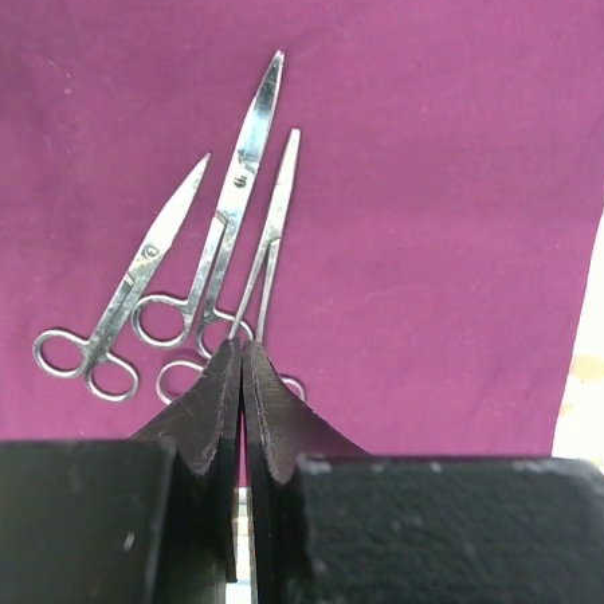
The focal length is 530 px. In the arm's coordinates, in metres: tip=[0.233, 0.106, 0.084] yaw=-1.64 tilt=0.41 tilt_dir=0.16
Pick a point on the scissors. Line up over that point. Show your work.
Scissors: at (94, 349)
Where the gripper would land: (262, 251)
Gap right in the picture ≈ -0.079 m
Gap up in the picture ≈ -0.056 m
Picture right, in the arm's axes = (cos(yaw), sin(yaw)) = (cos(-1.64), sin(-1.64)) = (-0.069, -0.998)
Picture up, in the arm's axes = (-sin(yaw), cos(yaw)) = (0.998, -0.069)
Move = gap right × picture right + gap up × picture up = -0.079 × (-0.069, -0.998) + (-0.056) × (0.998, -0.069) = (-0.050, 0.083) m
Target = tip + move = (0.233, 0.106) + (-0.050, 0.083) = (0.183, 0.189) m
Distance to move = √((-0.050)² + 0.083²) = 0.097 m
Lined up before the move (within 0.02 m)? 0.097 ≥ 0.02, so no
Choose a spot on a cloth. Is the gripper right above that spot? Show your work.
Cloth: at (455, 90)
Where the gripper would land: (262, 251)
Gap right in the picture ≈ 0.065 m
Gap up in the picture ≈ 0.063 m
Picture right, in the arm's axes = (cos(yaw), sin(yaw)) = (cos(-1.64), sin(-1.64)) = (-0.069, -0.998)
Picture up, in the arm's axes = (-sin(yaw), cos(yaw)) = (0.998, -0.069)
Move = gap right × picture right + gap up × picture up = 0.065 × (-0.069, -0.998) + 0.063 × (0.998, -0.069) = (0.058, -0.069) m
Target = tip + move = (0.233, 0.106) + (0.058, -0.069) = (0.291, 0.037) m
Distance to move = √(0.058² + (-0.069)²) = 0.090 m
Lined up (within 0.02 m)? 0.090 ≥ 0.02, so no
